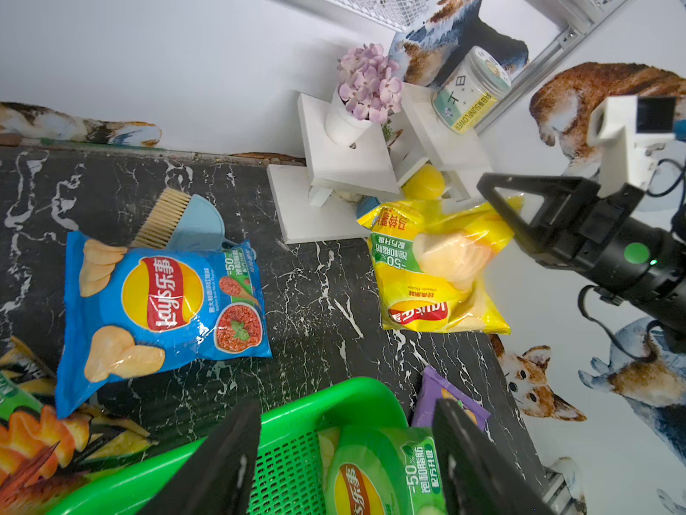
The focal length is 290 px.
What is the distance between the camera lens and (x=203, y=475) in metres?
0.063

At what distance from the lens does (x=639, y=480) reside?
507 mm

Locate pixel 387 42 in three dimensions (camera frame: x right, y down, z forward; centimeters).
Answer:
(7.0, -31.0, 43.5)

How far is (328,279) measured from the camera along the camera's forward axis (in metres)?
0.521

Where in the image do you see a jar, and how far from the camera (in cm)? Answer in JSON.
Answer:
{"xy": [467, 89], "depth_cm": 41.6}

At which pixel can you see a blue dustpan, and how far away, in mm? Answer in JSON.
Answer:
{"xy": [195, 223], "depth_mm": 440}

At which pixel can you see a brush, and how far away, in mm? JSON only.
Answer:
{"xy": [161, 219], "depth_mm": 419}

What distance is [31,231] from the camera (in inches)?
13.84

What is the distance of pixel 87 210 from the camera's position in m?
0.387

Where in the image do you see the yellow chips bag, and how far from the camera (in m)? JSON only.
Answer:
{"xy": [431, 268], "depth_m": 0.287}

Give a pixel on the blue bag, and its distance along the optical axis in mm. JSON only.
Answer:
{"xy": [161, 308], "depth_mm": 313}

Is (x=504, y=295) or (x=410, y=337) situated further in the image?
(x=504, y=295)

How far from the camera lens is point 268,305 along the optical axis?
45.2 cm

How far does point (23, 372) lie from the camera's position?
0.272 meters

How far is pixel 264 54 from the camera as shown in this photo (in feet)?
1.300

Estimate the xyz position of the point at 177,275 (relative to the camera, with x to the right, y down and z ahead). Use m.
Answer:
(-0.187, 0.019, 0.331)

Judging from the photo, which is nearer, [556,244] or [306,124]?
[556,244]

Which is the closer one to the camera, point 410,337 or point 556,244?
point 556,244

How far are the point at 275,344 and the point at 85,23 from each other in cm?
41.7

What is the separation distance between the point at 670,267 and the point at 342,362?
1.291ft

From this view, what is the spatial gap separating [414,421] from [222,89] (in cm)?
57.5

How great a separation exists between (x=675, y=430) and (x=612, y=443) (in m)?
0.104
